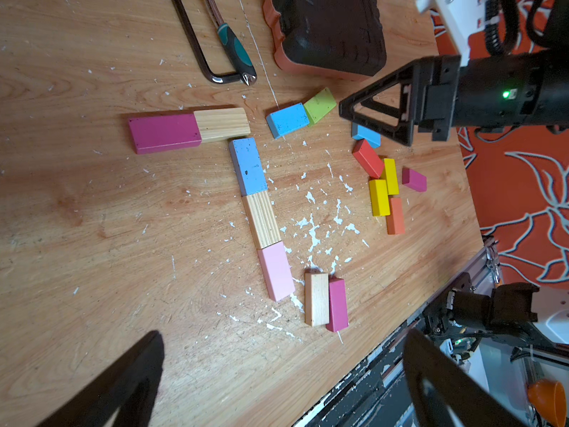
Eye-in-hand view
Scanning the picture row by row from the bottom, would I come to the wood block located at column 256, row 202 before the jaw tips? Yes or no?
no
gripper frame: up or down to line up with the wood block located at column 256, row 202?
down
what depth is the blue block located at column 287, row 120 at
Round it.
approximately 31 centimetres
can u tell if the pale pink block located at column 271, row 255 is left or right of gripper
left
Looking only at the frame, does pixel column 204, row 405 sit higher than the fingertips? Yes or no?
no
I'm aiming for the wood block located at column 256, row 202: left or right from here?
left
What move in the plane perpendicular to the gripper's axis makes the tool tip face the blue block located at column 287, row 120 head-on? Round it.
right 1 centimetre and up 4 centimetres
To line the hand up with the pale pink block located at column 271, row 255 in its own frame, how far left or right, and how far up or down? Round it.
left 1 centimetre; down 8 centimetres
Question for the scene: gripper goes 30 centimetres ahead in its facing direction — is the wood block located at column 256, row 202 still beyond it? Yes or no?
no
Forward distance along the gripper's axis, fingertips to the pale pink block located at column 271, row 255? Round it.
approximately 16 centimetres
